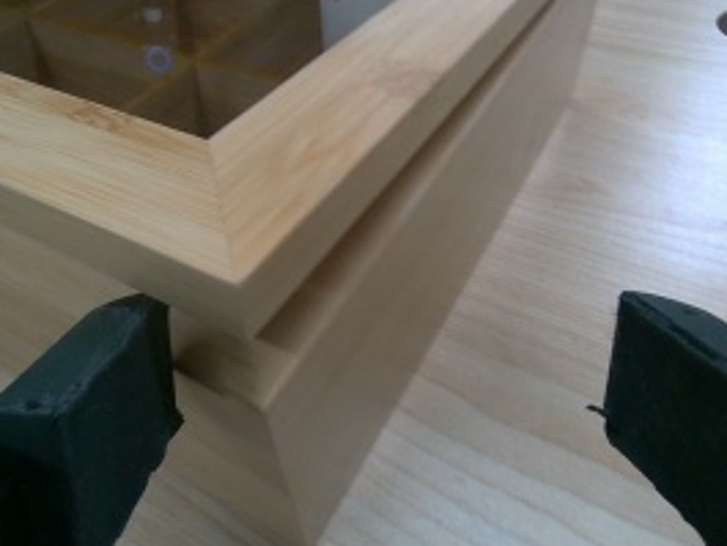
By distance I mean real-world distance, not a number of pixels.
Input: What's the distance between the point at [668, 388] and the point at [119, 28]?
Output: 21.4cm.
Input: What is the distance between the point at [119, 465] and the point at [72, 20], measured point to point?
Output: 18.1cm.
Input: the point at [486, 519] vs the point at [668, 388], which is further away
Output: The point at [486, 519].
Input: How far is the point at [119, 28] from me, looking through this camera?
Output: 21.6cm.
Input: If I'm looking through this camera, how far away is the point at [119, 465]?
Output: 7.1cm.
